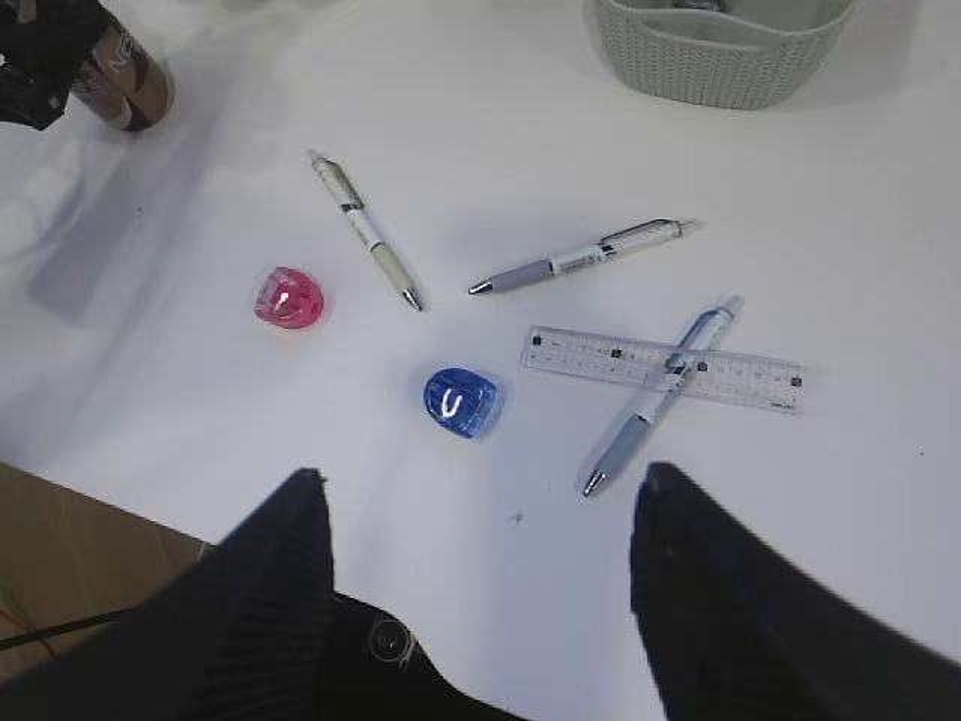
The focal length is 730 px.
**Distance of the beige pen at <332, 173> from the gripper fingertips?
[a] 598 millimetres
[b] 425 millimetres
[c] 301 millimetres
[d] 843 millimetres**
b

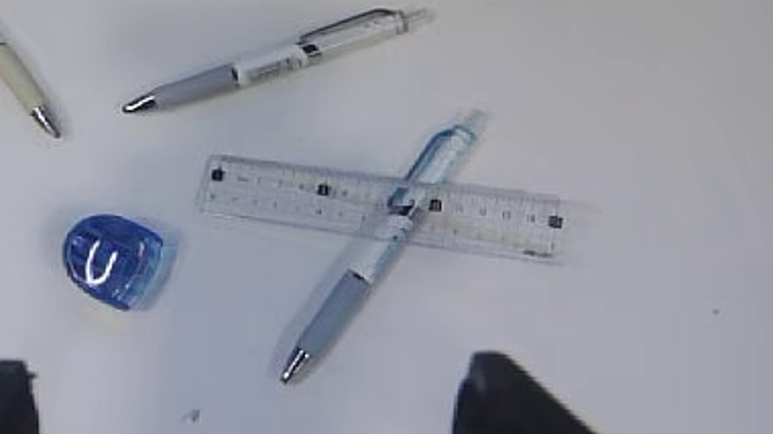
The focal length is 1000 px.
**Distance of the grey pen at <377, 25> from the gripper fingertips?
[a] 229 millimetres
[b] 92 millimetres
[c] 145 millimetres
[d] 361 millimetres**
d

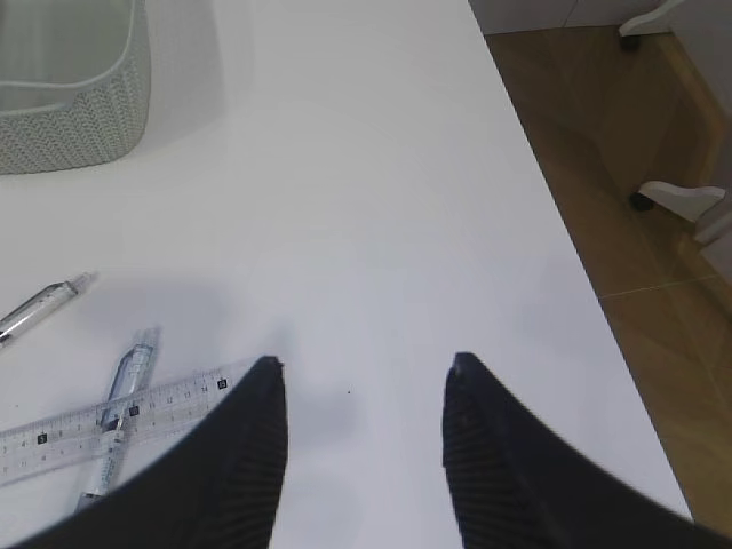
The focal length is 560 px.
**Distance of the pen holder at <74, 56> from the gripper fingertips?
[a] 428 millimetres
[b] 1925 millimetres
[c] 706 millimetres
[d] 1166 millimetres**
a

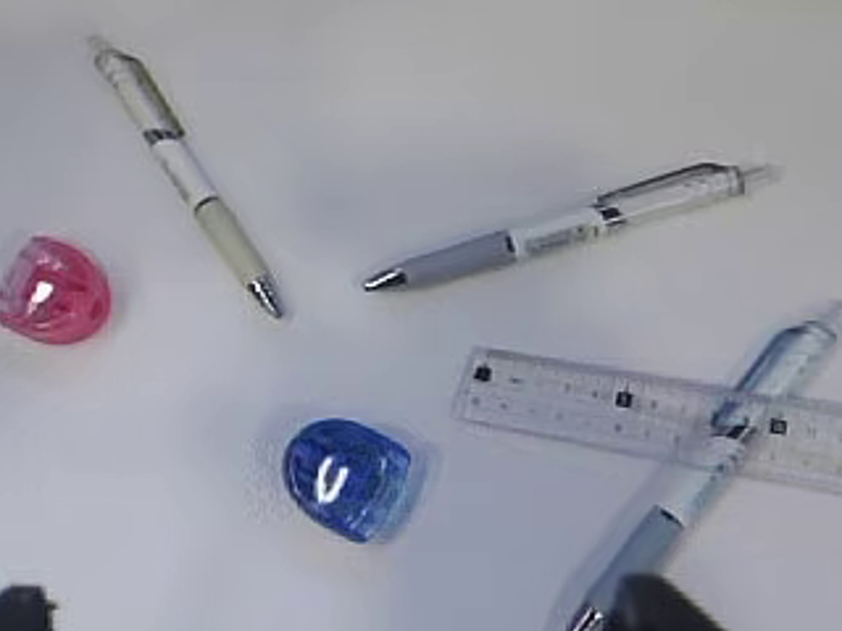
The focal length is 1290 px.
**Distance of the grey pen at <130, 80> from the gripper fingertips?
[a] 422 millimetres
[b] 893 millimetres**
a

